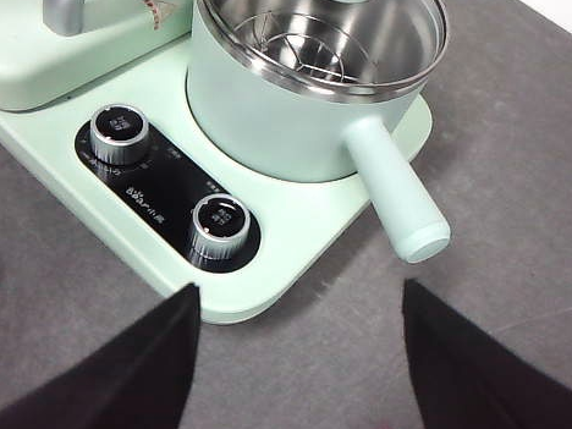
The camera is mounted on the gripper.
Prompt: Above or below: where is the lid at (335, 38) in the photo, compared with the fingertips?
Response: Above.

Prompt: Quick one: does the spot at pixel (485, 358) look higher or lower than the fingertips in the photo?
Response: Lower.

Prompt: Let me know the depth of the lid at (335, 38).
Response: Around 39.4cm.

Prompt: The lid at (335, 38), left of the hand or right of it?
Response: Right.

